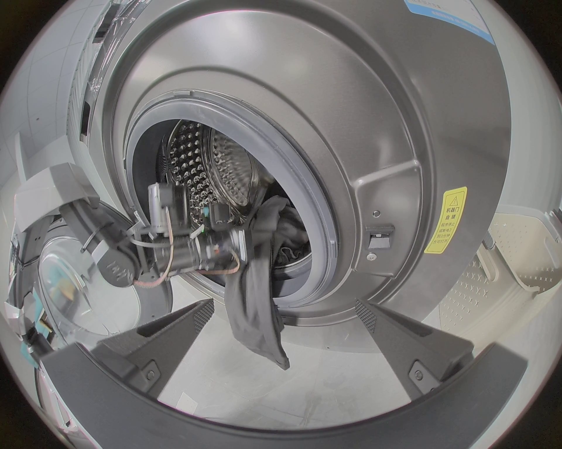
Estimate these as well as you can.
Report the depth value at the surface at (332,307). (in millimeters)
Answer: I'd say 192 mm.
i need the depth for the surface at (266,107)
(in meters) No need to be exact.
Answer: I'd say 0.08 m.
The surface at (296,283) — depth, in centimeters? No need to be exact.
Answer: The depth is 23 cm.
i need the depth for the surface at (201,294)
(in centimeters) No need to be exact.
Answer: It's about 35 cm away.
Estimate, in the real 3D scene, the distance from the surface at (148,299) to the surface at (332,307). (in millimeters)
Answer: My estimate is 392 mm.
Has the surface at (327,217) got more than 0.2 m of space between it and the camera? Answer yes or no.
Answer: no
